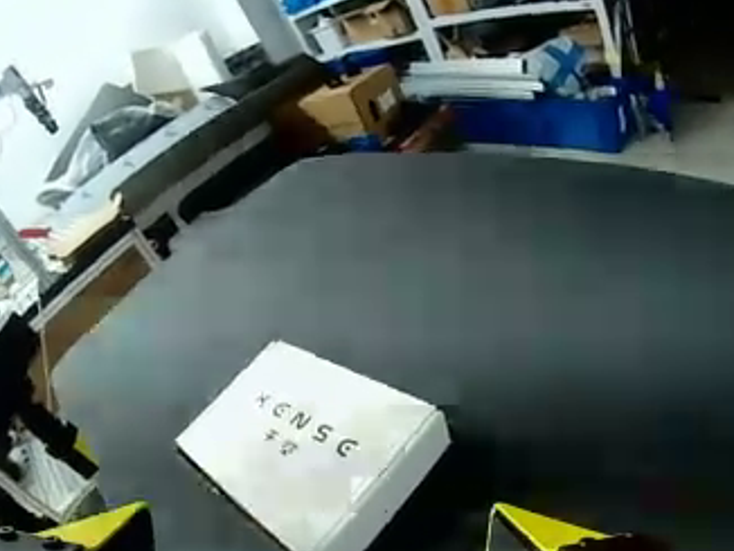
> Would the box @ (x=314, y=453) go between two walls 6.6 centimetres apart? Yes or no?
No
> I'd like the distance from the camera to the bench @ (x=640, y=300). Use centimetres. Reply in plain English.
The bench @ (x=640, y=300) has a depth from the camera of 35.9 centimetres.
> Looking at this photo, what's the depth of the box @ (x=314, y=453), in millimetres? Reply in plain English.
The camera is separated from the box @ (x=314, y=453) by 354 millimetres.
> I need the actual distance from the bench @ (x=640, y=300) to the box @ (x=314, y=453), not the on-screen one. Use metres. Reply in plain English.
The distance of the bench @ (x=640, y=300) from the box @ (x=314, y=453) is about 0.323 metres.
